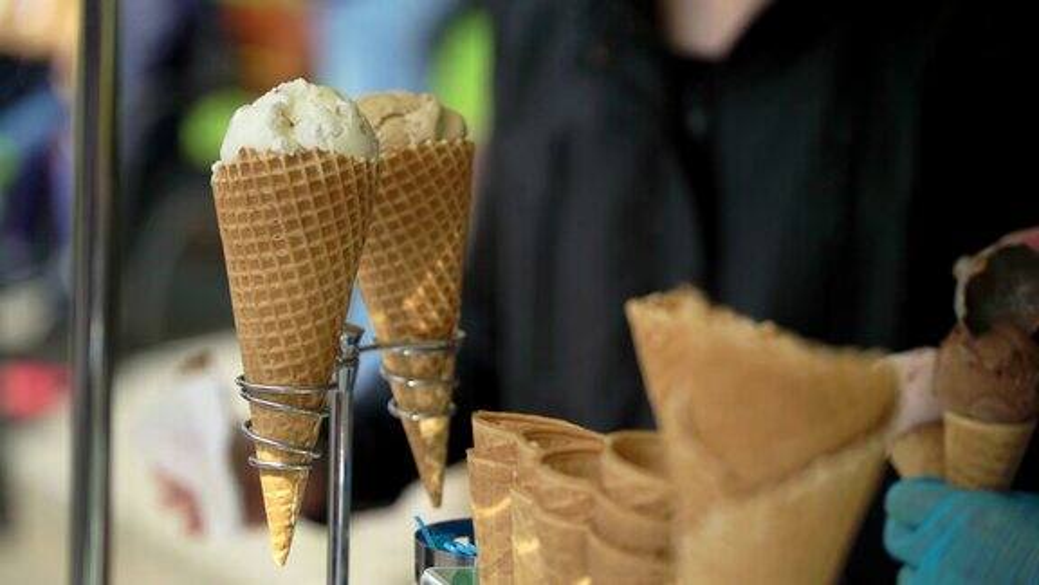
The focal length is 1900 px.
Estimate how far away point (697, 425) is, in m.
0.539
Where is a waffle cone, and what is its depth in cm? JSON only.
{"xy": [289, 289], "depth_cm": 70.2}
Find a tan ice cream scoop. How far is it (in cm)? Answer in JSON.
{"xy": [410, 120], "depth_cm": 76.0}
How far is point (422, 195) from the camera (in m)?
0.758
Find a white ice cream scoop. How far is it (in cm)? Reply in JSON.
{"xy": [300, 123], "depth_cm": 69.7}
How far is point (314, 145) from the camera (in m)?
0.696
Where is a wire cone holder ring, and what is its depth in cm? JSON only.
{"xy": [413, 380], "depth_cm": 77.2}
